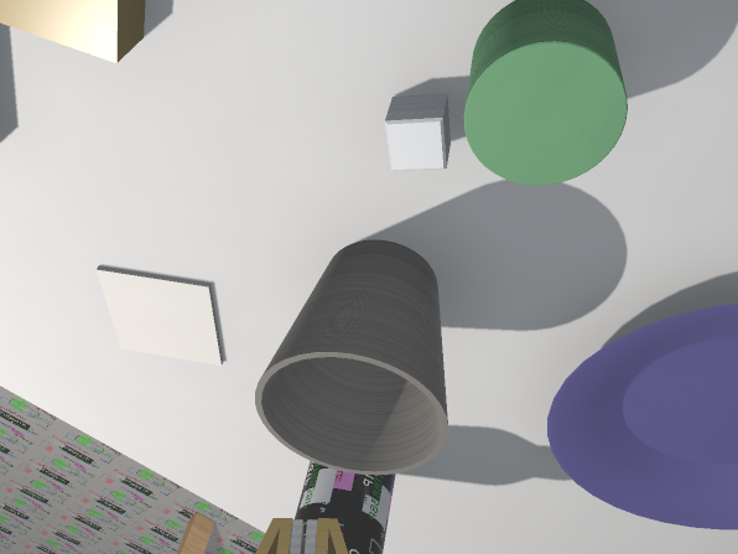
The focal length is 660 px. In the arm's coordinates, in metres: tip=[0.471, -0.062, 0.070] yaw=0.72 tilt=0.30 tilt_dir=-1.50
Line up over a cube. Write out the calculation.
Cube: pixel (419, 131)
Spot straight below the gripper: (407, 142)
Gap right in the image ≈ 0.005 m
Gap up in the image ≈ 0.005 m
Image right, in the arm's axes = (cos(yaw), sin(yaw)) = (cos(0.72), sin(0.72)) = (0.752, 0.659)
Image up, in the arm's axes = (-sin(yaw), cos(yaw)) = (-0.659, 0.752)
Move = gap right * image right + gap up * image up = 0.005 * (0.752, 0.659) + 0.005 * (-0.659, 0.752) = (0.000, 0.007) m
Goal = tip + move = (0.471, -0.062) + (0.000, 0.007) = (0.471, -0.055) m
Length of the move = sqrt(0.000^2 + 0.007^2) = 0.007 m
Lined up before moving (within 0.02 m)? 0.007 < 0.02, so yes
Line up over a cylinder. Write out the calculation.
Cylinder: pixel (545, 92)
Spot straight below the gripper: (407, 142)
Gap right in the image ≈ 0.046 m
Gap up in the image ≈ 0.036 m
Image right, in the arm's axes = (cos(yaw), sin(yaw)) = (cos(0.72), sin(0.72)) = (0.752, 0.659)
Image up, in the arm's axes = (-sin(yaw), cos(yaw)) = (-0.659, 0.752)
Move = gap right * image right + gap up * image up = 0.046 * (0.752, 0.659) + 0.036 * (-0.659, 0.752) = (0.011, 0.057) m
Goal = tip + move = (0.471, -0.062) + (0.011, 0.057) = (0.482, -0.005) m
Length of the move = sqrt(0.011^2 + 0.057^2) = 0.058 m
Lined up before moving (within 0.02 m)? 0.058 >= 0.02, so no
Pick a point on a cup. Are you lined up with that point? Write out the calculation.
Cup: pixel (354, 398)
Spot straight below the gripper: (407, 142)
Gap right in the image ≈ -0.014 m
Gap up in the image ≈ -0.131 m
Image right, in the arm's axes = (cos(yaw), sin(yaw)) = (cos(0.72), sin(0.72)) = (0.752, 0.659)
Image up, in the arm's axes = (-sin(yaw), cos(yaw)) = (-0.659, 0.752)
Move = gap right * image right + gap up * image up = -0.014 * (0.752, 0.659) + (-0.131) * (-0.659, 0.752) = (0.076, -0.108) m
Goal = tip + move = (0.471, -0.062) + (0.076, -0.108) = (0.547, -0.170) m
Length of the move = sqrt(0.076^2 + (-0.108)^2) = 0.132 m
Lined up (within 0.02 m)? 0.132 >= 0.02, so no
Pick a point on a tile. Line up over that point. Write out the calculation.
Tile: pixel (162, 315)
Spot straight below the gripper: (407, 142)
Gap right in the image ≈ -0.139 m
Gap up in the image ≈ -0.142 m
Image right, in the arm's axes = (cos(yaw), sin(yaw)) = (cos(0.72), sin(0.72)) = (0.752, 0.659)
Image up, in the arm's axes = (-sin(yaw), cos(yaw)) = (-0.659, 0.752)
Move = gap right * image right + gap up * image up = -0.139 * (0.752, 0.659) + (-0.142) * (-0.659, 0.752) = (-0.011, -0.198) m
Goal = tip + move = (0.471, -0.062) + (-0.011, -0.198) = (0.460, -0.260) m
Length of the move = sqrt((-0.011)^2 + (-0.198)^2) = 0.198 m
Lined up before moving (within 0.02 m)? 0.198 >= 0.02, so no
